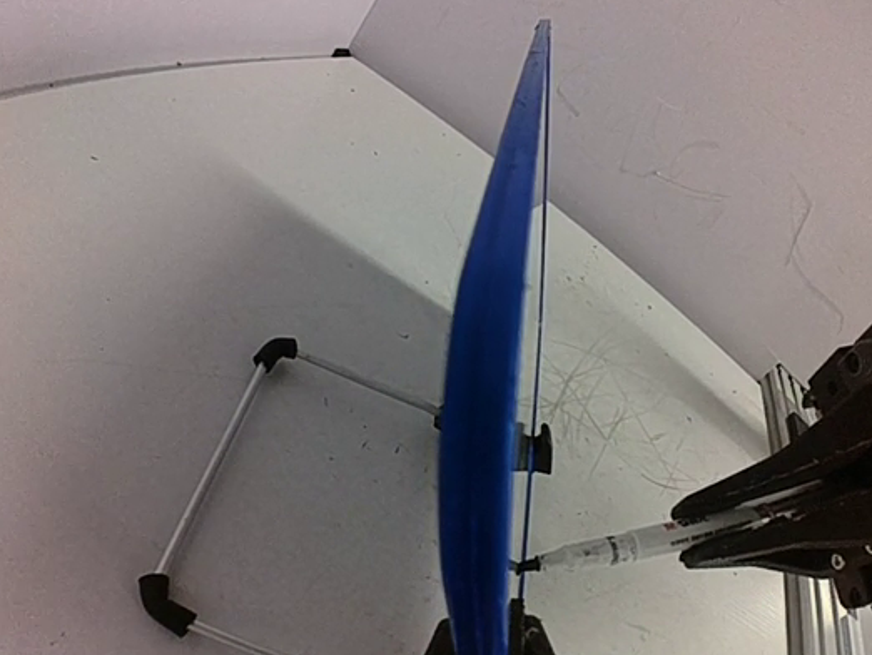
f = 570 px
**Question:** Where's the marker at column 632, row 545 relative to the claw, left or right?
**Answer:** right

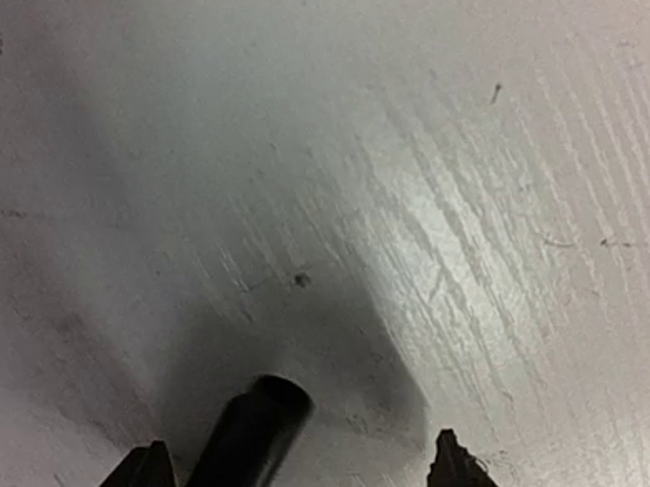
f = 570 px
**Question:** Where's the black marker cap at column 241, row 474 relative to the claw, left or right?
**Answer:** left

